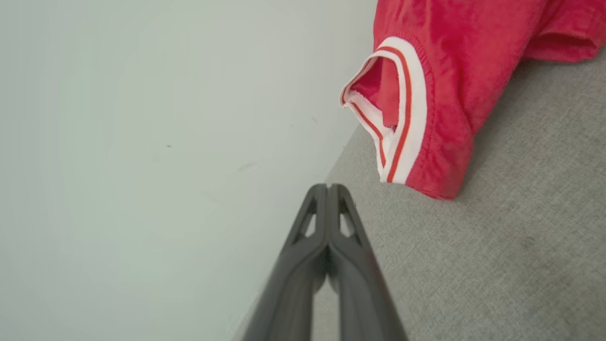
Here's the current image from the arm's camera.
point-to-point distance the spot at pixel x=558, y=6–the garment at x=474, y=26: 4 centimetres
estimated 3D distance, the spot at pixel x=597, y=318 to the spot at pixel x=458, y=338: 7 centimetres
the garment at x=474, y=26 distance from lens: 16 centimetres
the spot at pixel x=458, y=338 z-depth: 17 centimetres
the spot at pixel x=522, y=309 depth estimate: 15 centimetres
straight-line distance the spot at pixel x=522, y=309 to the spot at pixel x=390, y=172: 9 centimetres
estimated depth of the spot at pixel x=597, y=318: 12 centimetres
